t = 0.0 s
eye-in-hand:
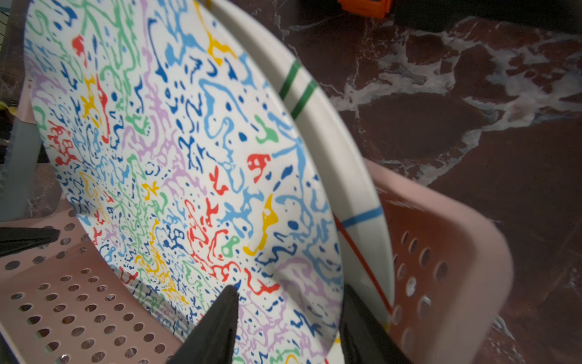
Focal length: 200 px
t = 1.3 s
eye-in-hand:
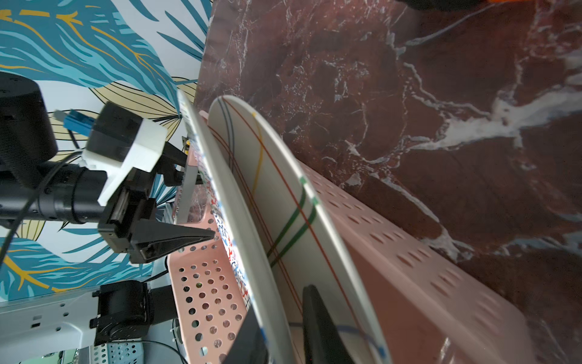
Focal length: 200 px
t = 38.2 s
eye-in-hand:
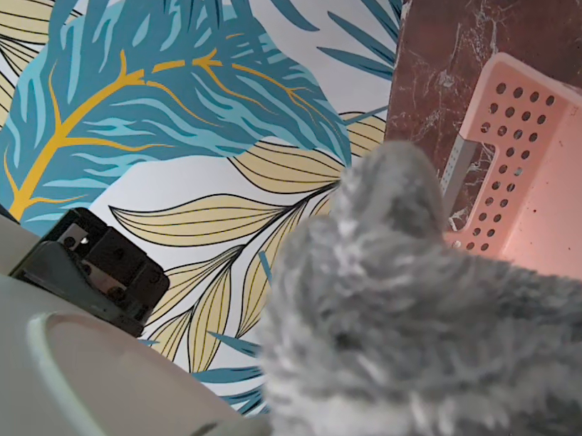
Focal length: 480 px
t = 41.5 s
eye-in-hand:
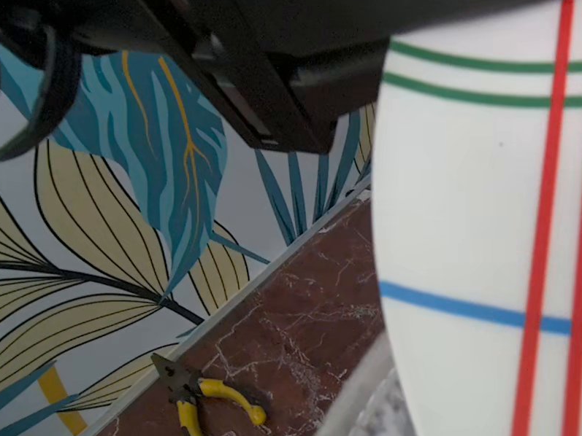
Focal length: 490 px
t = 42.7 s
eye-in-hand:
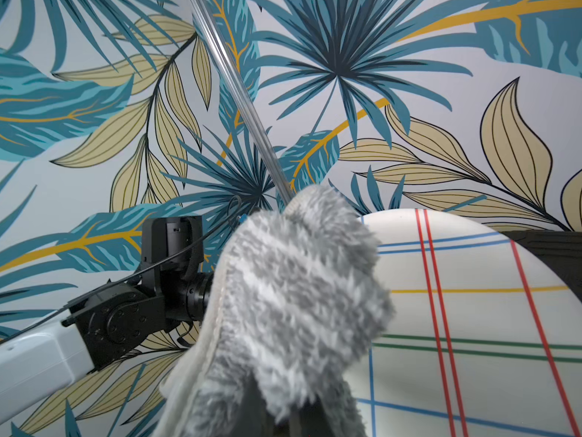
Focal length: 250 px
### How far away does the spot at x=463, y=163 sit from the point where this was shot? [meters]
about 0.513 metres

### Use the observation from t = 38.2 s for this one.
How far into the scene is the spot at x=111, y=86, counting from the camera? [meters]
about 0.660 metres

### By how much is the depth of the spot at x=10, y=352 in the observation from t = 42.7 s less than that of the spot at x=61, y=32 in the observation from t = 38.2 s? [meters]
0.439 metres

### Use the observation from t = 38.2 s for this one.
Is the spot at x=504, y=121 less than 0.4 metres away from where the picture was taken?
yes

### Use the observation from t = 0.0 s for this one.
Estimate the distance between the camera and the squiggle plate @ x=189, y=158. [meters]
about 0.101 metres

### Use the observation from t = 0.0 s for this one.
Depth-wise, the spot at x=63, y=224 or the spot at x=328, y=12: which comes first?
the spot at x=328, y=12

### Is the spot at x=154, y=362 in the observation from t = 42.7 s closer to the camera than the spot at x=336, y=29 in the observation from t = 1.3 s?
no

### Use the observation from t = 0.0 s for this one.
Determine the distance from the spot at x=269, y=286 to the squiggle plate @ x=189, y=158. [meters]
about 0.072 metres

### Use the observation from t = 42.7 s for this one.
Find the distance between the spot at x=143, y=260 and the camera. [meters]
about 0.299 metres

